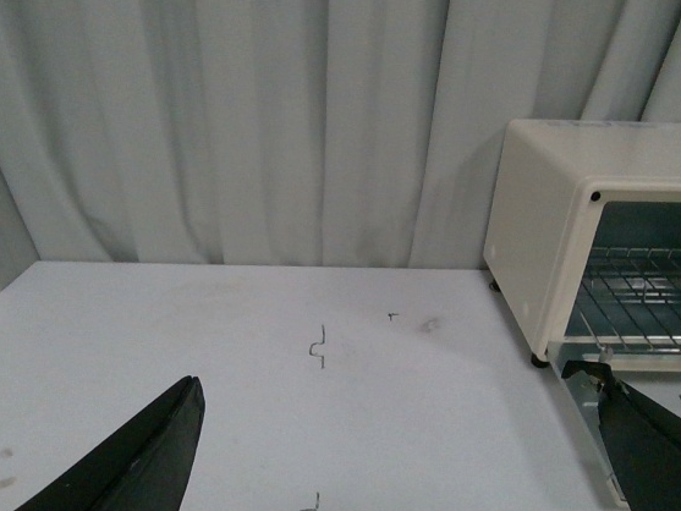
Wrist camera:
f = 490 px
the oven located at (544,234) camera depth: 427 millimetres
camera range to pixel (196,177): 583 millimetres
depth to pixel (472,270): 625 millimetres
measured depth of pixel (511,133): 515 millimetres
pixel (275,127) distance to camera: 544 millimetres
range to pixel (476,349): 497 millimetres
pixel (450,419) distance from lens: 414 millimetres
pixel (51,324) depth estimate: 529 millimetres
